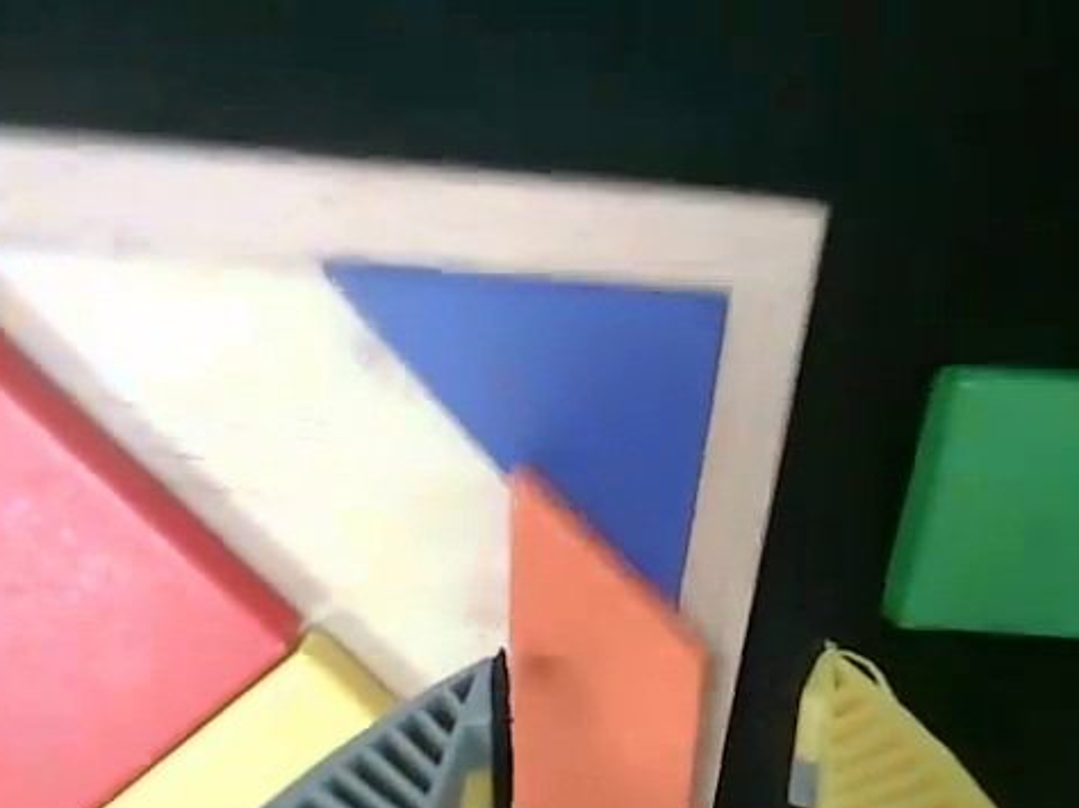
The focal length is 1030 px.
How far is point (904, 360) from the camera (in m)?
0.131
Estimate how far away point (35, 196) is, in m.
0.114
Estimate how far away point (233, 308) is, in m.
0.124
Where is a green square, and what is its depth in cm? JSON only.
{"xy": [1055, 479], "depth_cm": 13.0}
